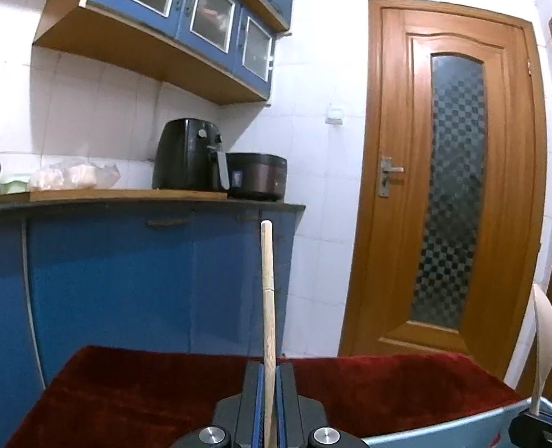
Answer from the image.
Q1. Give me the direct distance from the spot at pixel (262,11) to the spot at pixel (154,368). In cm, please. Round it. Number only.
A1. 157

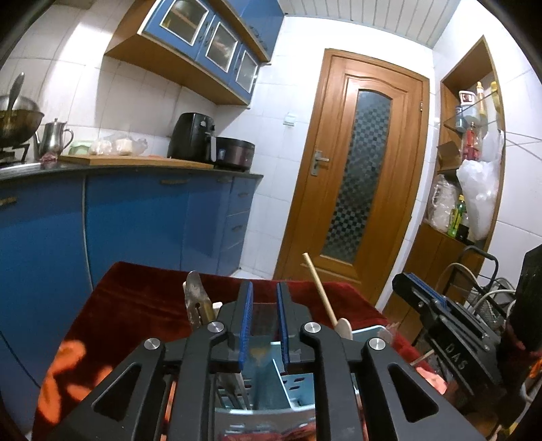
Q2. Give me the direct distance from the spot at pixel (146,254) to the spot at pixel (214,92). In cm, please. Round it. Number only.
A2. 115

